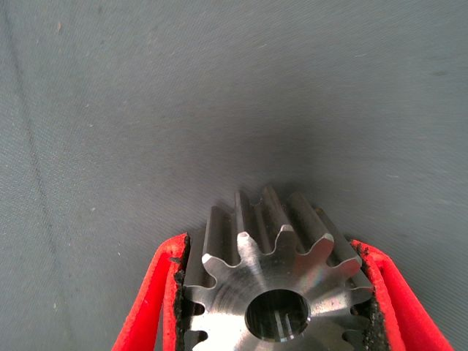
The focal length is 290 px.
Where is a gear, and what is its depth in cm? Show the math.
Position in the image: (276, 281)
Edge pixels: (187, 268), (360, 268)
Size in the image = 360 - 187 = 173 px
Physical size ≈ 4.4 cm
Depth = focal length * physical size / size in the image = 290 * 4.4 / 173 = 7.4 cm
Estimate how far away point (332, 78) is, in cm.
10.1
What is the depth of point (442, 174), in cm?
10.8
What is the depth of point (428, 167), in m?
0.108
